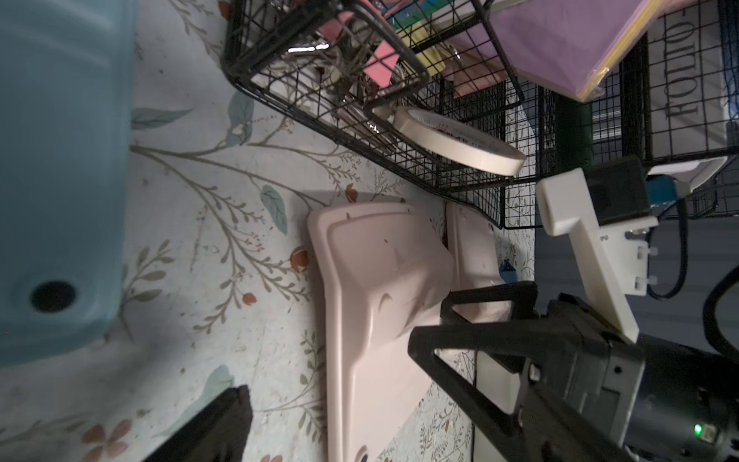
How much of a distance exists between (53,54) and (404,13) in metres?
0.141

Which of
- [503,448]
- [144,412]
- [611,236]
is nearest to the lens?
[144,412]

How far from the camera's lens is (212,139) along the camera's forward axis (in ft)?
0.390

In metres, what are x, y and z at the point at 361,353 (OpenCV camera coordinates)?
(-0.004, 0.058, 0.145)

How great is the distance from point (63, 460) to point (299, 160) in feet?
0.414

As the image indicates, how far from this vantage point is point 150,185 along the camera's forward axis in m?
0.103

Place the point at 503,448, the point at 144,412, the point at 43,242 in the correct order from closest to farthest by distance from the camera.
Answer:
1. the point at 43,242
2. the point at 144,412
3. the point at 503,448

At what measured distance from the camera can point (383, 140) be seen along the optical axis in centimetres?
19.1

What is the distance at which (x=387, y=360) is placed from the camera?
0.552 feet

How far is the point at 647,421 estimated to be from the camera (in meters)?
0.128

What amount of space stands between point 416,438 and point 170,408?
0.639ft

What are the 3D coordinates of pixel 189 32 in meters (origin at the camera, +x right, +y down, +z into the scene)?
(-0.068, -0.070, 0.114)

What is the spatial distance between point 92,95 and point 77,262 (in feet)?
0.129

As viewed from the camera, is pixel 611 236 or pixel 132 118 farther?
pixel 611 236

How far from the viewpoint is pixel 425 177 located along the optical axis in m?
0.248

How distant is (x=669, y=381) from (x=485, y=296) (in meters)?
0.105

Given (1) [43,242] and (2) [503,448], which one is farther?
(2) [503,448]

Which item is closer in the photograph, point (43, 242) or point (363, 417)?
point (43, 242)

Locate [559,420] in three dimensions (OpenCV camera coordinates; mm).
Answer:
(51, 47, 73)

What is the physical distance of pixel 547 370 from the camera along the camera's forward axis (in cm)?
11.7

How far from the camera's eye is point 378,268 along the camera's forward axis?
159 millimetres

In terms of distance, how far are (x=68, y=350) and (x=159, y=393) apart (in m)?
0.034

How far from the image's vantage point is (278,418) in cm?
13.7
